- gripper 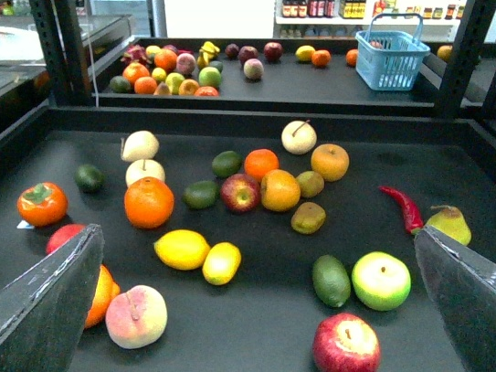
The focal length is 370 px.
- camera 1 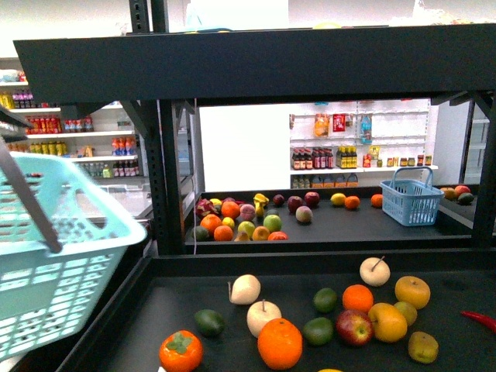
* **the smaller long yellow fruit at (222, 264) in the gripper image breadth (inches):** 2
